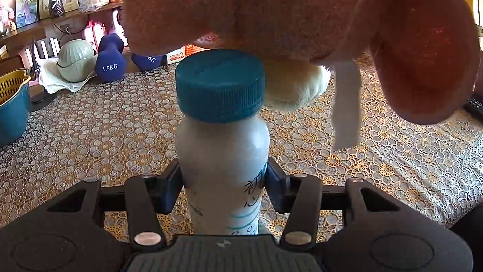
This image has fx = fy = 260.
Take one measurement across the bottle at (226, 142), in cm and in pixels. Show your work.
True span: about 4.0 cm
Endpoints: (175, 142), (269, 142)
Span in pixels = 269 - 175 = 94 px
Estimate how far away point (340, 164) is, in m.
0.253
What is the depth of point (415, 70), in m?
0.068
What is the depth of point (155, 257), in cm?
5.3
